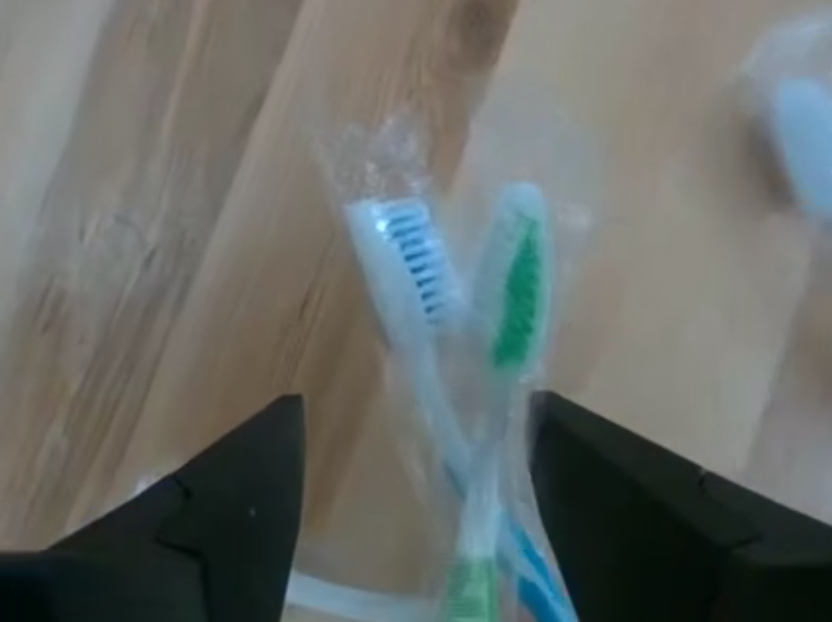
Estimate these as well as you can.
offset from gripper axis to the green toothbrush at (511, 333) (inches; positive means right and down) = 0.8, -0.1
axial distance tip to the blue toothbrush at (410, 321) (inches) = 0.9
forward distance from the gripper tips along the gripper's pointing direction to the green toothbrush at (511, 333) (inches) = 1.1
